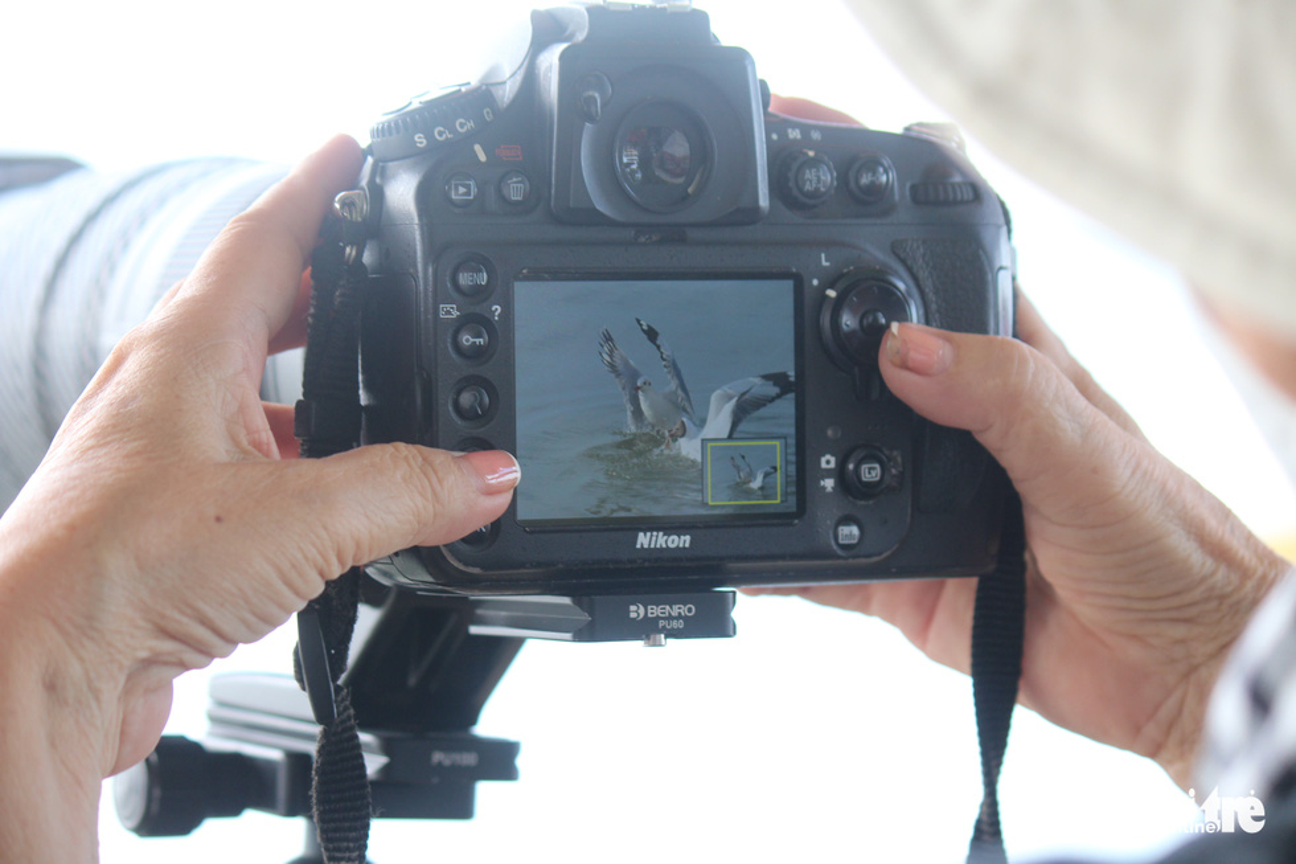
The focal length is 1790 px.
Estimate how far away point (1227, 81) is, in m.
0.228
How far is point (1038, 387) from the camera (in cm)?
41.9
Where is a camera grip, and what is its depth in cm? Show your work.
Pixel: (958, 312)
Endpoints: (950, 238), (950, 511)
Span in the image = 511 - 238 = 273 px
Actual span: about 6.6 cm
Depth = focal length * actual span / span in the image = 1790 * 6.6 / 273 = 43.3 cm
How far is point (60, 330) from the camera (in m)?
0.520
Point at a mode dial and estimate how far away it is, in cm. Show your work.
Pixel: (433, 123)
Endpoints: (370, 146), (495, 101)
Span in the image = sqrt((495 - 370)^2 + (146 - 101)^2) = 133 px
Actual span: about 3.0 cm
Depth = focal length * actual span / span in the image = 1790 * 3.0 / 133 = 40.4 cm
